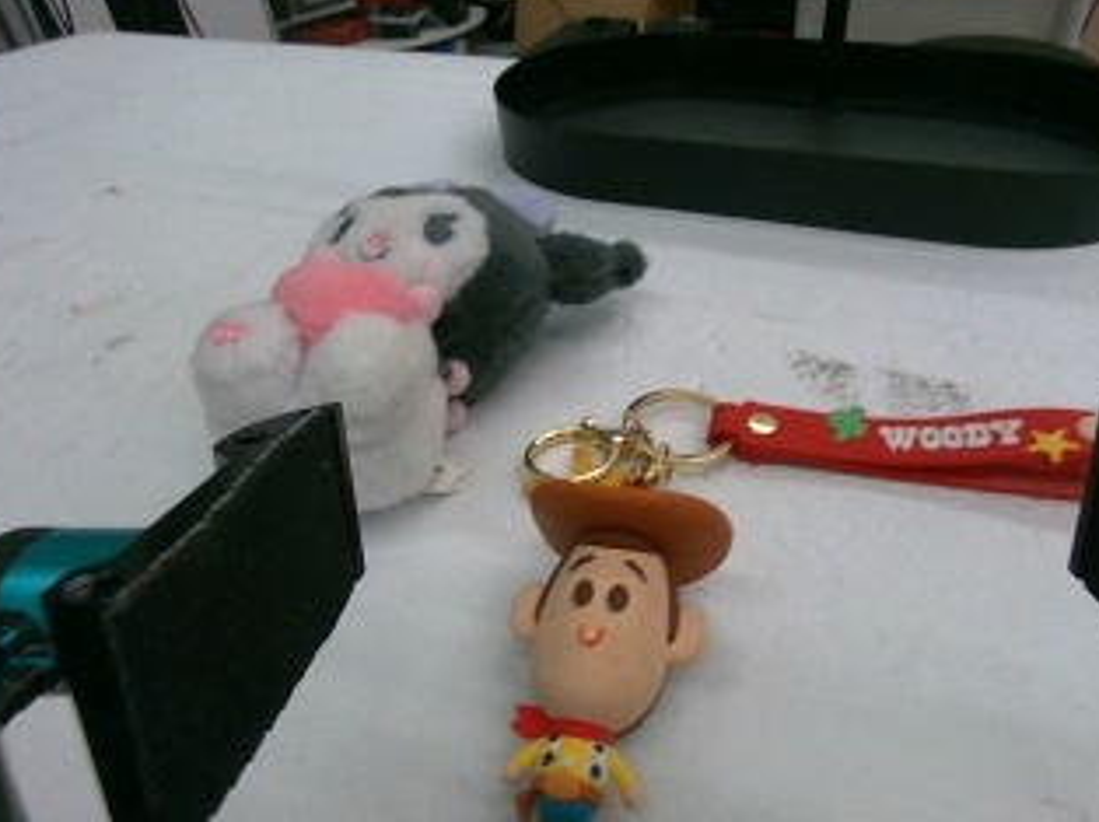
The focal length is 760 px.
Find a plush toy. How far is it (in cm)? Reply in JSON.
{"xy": [393, 323], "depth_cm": 15.9}
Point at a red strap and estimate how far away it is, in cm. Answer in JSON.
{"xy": [1016, 449], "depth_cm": 17.8}
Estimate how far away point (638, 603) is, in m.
0.134
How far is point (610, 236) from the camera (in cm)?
29.5
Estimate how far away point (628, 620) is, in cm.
13.1
